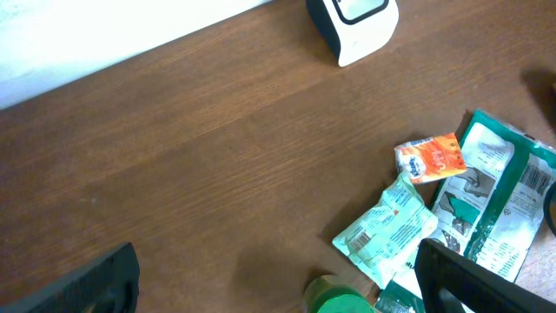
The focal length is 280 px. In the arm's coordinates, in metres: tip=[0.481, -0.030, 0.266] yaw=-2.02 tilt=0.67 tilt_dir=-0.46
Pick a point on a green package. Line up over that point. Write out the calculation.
Green package: at (487, 207)
Where the gripper would land: (276, 229)
Error right in the picture ≈ 0.274 m
Error up in the picture ≈ 0.029 m
Picture right, in the arm's axes = (cos(yaw), sin(yaw)) = (cos(-2.02), sin(-2.02)) = (-0.434, -0.901)
Picture up, in the arm's axes = (-sin(yaw), cos(yaw)) = (0.901, -0.434)
Move = error right × picture right + error up × picture up = 0.274 × (-0.434, -0.901) + 0.029 × (0.901, -0.434) = (-0.093, -0.259) m
New position = tip + move = (0.481, -0.030) + (-0.093, -0.259) = (0.388, -0.289) m
Length of the move = √((-0.093)² + (-0.259)²) = 0.275 m
Lined up before the move (within 0.02 m)? 0.275 ≥ 0.02, so no
